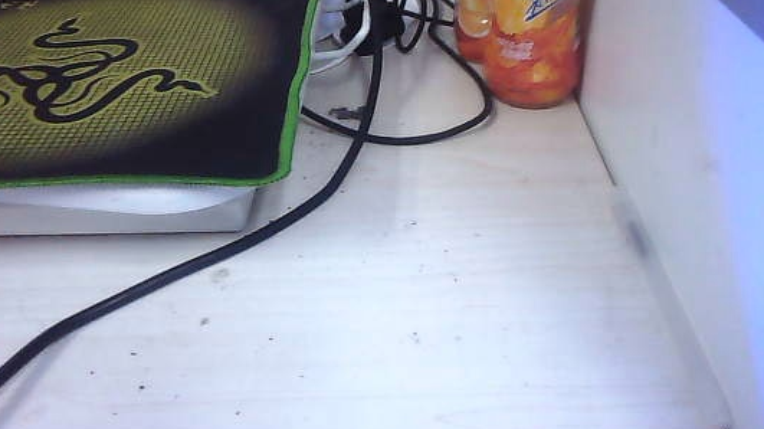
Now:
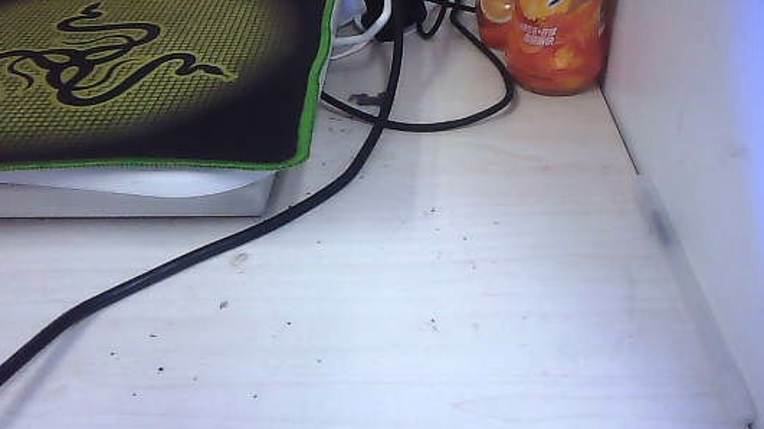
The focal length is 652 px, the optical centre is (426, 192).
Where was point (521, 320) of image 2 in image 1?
[502, 331]
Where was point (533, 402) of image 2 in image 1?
[515, 413]
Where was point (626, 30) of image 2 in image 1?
[601, 45]
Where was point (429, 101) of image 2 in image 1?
[408, 114]
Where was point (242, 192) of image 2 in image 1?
[222, 208]
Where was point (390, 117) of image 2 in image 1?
[370, 131]
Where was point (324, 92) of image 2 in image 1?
[304, 107]
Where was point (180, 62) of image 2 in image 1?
[159, 78]
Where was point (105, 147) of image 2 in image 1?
[84, 164]
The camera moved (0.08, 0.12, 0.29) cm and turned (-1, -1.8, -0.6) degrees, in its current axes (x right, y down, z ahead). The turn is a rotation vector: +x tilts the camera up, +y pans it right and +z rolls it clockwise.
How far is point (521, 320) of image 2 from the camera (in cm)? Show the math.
Match in image 1: (502, 331)
Lens distortion: small
Corrected for the turn = (502, 331) rotated by (1, 1.8, 0.6) degrees = (521, 321)
Shift in y = 321 - 320 = 1 px, too small to triangulate
Estimated depth ≈ 28.6 cm
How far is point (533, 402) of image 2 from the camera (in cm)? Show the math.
Match in image 1: (515, 413)
Lens distortion: small
Corrected for the turn = (515, 413) rotated by (1, 1.8, 0.6) degrees = (533, 402)
Shift in x = 533 - 533 = 0 px, too small to triangulate
Estimated depth ≈ 25.4 cm
